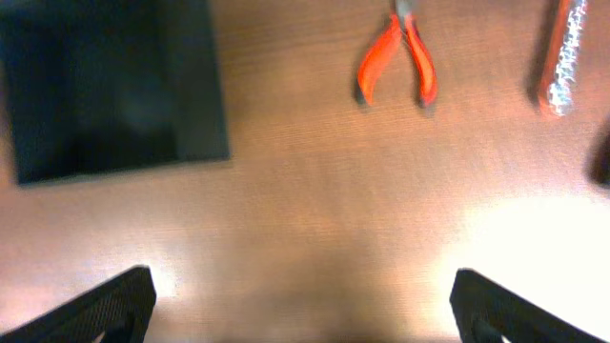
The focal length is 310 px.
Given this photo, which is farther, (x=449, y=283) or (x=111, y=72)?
(x=111, y=72)

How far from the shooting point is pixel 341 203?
12.18 inches

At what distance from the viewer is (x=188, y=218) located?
351 mm

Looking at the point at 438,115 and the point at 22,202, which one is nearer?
the point at 438,115

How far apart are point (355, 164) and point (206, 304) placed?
233 millimetres

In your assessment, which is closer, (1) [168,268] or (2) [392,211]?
(2) [392,211]

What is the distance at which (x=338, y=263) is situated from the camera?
1.031ft

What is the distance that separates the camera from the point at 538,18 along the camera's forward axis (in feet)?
0.852

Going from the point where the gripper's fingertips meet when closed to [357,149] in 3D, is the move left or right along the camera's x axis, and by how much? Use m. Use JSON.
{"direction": "right", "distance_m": 0.054}

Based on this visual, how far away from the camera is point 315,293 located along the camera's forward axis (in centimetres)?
32.2

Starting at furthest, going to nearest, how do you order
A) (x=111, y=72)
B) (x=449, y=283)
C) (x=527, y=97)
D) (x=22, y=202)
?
1. (x=22, y=202)
2. (x=111, y=72)
3. (x=449, y=283)
4. (x=527, y=97)

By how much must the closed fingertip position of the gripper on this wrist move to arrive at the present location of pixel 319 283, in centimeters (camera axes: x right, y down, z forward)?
(1.8, 8.2, 22.6)

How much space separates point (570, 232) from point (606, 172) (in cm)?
5.7

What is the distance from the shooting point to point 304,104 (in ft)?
1.021

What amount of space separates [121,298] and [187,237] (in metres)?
0.291

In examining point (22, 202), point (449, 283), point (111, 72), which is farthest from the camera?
point (22, 202)

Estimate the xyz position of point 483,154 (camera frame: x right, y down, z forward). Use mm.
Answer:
(163, -14, 276)

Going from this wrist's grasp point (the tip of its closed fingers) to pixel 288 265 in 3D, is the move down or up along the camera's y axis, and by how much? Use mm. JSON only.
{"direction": "down", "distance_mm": 66}

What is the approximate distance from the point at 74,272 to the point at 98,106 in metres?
0.215

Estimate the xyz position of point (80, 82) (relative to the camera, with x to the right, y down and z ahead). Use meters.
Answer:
(-0.268, -0.106, 0.370)

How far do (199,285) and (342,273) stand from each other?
0.166m

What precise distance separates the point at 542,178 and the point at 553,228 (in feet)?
0.146

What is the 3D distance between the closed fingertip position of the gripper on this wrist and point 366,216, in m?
0.219

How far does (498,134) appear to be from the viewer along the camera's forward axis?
0.894ft

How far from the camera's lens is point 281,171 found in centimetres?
32.2

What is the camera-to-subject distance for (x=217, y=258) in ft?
1.134

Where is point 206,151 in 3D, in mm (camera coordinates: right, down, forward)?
(-90, -17, 289)
